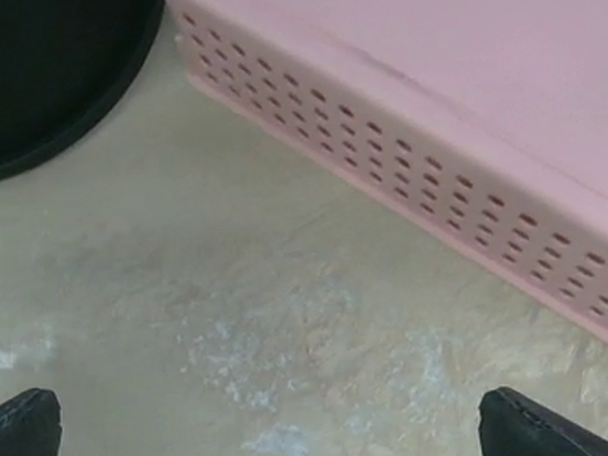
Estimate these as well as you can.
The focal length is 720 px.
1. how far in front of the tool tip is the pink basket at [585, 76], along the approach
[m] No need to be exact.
Approx. 0.16 m.
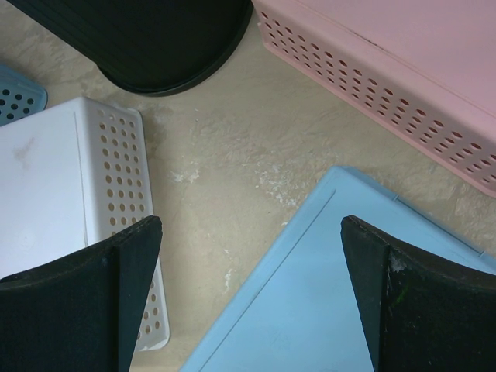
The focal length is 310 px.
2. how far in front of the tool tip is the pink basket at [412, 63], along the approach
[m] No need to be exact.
Approx. 0.12 m.
